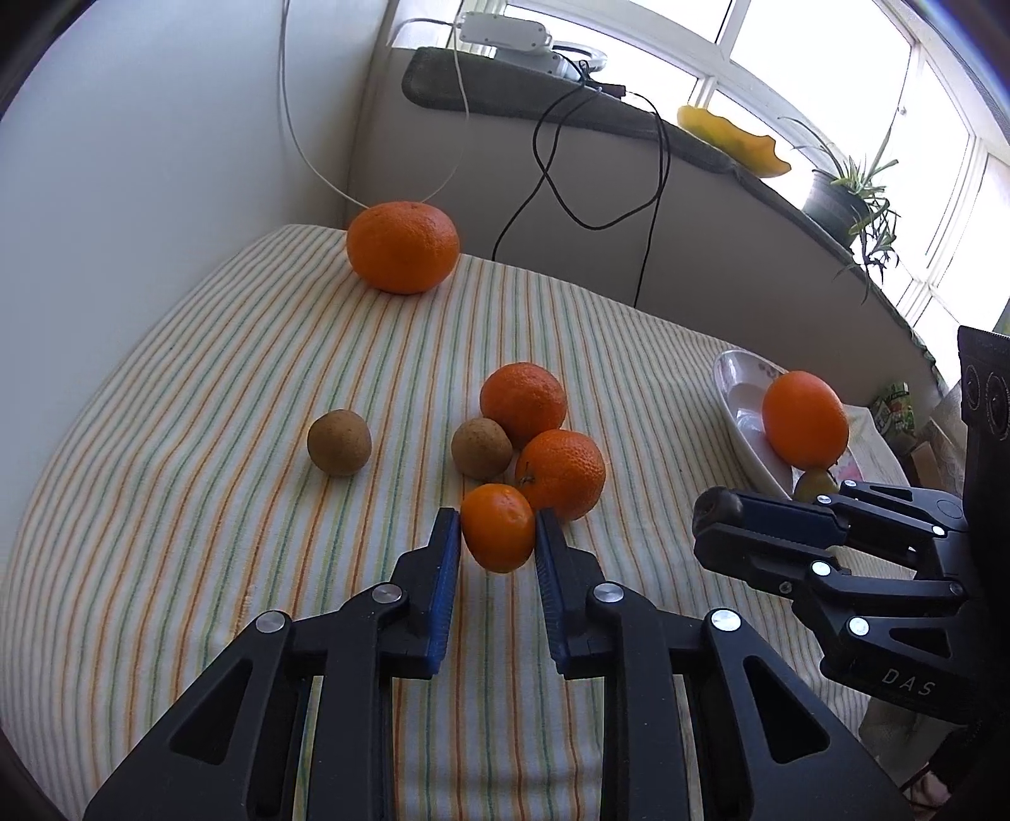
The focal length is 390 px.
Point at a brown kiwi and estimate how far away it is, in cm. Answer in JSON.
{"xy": [481, 448], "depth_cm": 14.7}
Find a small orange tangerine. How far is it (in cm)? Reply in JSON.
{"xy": [498, 536], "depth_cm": 11.4}
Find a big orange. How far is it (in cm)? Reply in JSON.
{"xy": [402, 245], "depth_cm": 20.4}
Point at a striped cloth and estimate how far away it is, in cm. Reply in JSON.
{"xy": [190, 391], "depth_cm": 14.0}
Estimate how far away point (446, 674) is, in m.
0.102
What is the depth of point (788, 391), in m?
0.206
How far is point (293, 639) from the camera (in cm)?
6.3
